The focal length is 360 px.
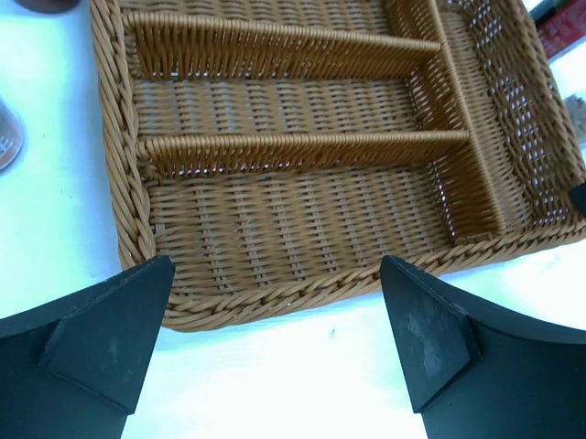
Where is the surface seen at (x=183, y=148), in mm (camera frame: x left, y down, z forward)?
(59, -44, 205)

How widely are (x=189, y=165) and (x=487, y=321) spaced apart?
7.64 inches

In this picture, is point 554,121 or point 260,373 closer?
point 260,373

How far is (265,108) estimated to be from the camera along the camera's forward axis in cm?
29.2

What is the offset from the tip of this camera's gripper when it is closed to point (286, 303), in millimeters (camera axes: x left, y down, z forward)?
(-5, 28, 54)

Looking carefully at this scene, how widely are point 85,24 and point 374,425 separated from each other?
1.224 ft

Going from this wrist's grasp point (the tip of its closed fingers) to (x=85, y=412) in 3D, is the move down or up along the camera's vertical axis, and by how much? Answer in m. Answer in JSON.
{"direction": "down", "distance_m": 0.031}

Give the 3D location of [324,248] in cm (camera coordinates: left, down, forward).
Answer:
(-3.0, 1.9, 28.0)

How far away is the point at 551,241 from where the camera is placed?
291mm

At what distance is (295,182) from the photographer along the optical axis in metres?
0.284

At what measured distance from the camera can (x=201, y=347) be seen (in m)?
0.239

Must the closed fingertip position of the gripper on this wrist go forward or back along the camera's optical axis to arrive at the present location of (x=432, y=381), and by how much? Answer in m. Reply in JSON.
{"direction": "back", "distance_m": 0.051}

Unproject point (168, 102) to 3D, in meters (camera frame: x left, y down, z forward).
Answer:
(0.087, -0.091, 0.265)

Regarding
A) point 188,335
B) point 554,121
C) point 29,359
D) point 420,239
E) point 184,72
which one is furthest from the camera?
point 554,121

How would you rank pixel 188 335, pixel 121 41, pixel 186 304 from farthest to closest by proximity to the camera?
1. pixel 188 335
2. pixel 121 41
3. pixel 186 304

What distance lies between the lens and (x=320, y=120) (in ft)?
1.008

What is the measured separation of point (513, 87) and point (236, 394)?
1.290ft

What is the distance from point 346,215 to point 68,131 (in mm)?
214

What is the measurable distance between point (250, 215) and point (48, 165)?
0.139 meters

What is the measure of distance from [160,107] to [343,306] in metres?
0.206

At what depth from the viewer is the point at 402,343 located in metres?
0.124

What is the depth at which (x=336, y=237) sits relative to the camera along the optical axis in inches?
11.26

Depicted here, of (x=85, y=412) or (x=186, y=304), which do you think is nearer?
(x=85, y=412)

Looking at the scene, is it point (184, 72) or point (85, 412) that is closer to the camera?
point (85, 412)

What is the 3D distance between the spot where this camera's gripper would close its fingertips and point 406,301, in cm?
5.5

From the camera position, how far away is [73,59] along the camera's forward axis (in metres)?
0.257

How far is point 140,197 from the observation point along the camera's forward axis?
192 millimetres
